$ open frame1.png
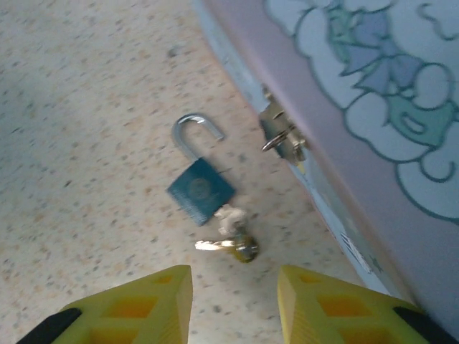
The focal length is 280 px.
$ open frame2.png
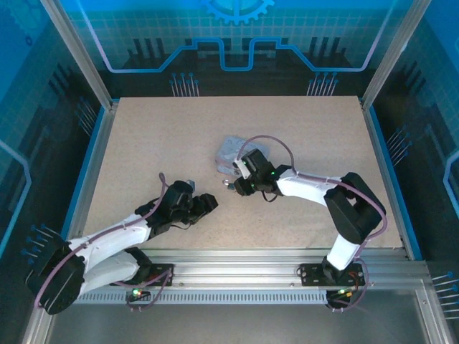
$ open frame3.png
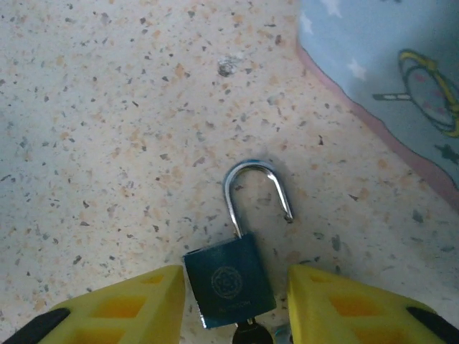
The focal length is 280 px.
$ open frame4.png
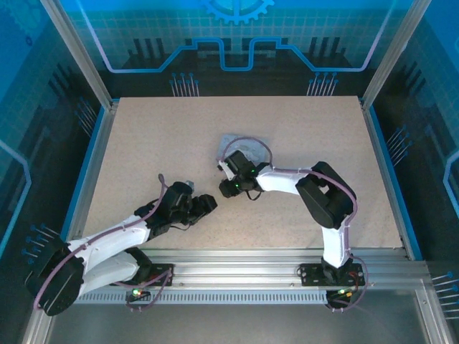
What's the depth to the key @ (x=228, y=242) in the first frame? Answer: Around 13.6 centimeters.
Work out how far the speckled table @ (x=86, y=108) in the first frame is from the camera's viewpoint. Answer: It's about 15.8 centimeters away.
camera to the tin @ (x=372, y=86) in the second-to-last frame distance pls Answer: 7.0 centimeters.
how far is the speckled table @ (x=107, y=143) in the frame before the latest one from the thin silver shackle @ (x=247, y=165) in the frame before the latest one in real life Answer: approx 5.6 centimeters
